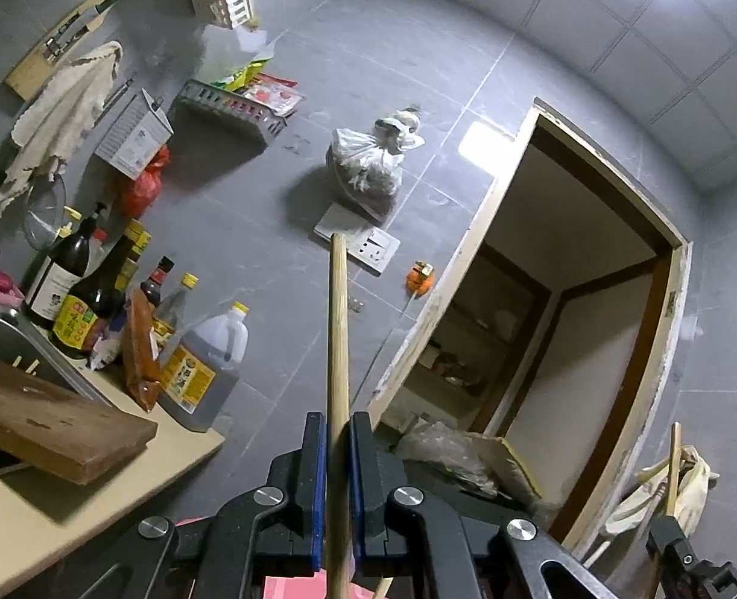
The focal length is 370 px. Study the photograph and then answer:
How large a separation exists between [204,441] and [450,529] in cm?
64.7

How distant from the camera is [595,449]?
0.902m

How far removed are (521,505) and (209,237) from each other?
1371 millimetres

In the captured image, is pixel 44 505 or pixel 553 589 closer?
pixel 553 589

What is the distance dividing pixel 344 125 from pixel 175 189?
1.420ft

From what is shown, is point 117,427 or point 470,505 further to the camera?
point 470,505

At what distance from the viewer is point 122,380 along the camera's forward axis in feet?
1.858

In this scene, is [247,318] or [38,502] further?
[247,318]

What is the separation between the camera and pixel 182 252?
2.417 ft

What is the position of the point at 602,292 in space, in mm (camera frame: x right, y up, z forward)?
(1210, 58, 1633)

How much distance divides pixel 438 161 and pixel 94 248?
2.590ft

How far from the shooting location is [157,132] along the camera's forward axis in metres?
0.627

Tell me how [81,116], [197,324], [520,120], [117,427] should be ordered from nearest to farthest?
[117,427], [81,116], [197,324], [520,120]

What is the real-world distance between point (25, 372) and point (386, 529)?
0.570 meters

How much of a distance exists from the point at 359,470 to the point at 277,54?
1.109 metres

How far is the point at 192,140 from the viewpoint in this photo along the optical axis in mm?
789

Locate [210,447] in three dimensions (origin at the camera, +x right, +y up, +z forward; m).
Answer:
(-0.282, -0.264, 0.584)

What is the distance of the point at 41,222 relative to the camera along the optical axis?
0.478m

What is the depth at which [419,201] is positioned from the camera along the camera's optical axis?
0.825m

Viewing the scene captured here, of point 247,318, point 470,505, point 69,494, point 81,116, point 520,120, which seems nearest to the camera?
point 69,494

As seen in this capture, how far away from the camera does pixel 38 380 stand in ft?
1.135

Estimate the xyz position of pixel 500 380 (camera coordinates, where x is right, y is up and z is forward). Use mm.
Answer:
(781, -459, 2045)

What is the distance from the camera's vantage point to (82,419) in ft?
0.930
